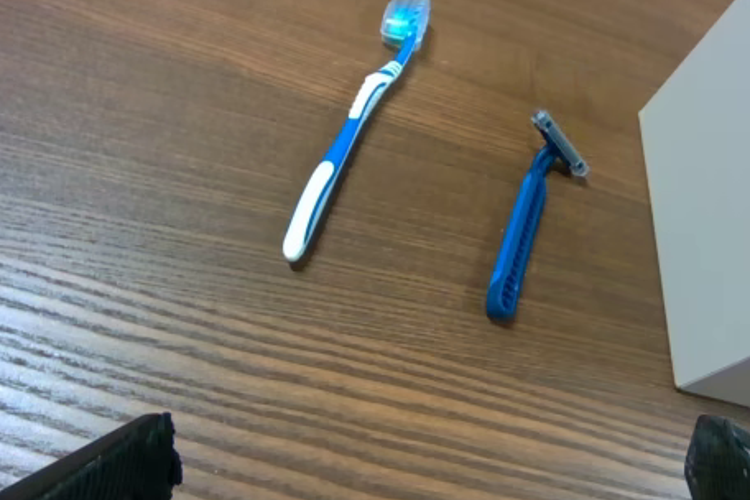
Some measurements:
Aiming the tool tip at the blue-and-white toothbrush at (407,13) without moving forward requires 15 mm to the left and 61 mm up.
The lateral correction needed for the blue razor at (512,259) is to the right.
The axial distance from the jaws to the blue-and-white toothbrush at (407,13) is 257 mm.
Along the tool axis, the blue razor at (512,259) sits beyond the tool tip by 139 mm.
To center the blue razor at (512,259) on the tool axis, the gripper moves 34 mm to the right and 34 mm down.
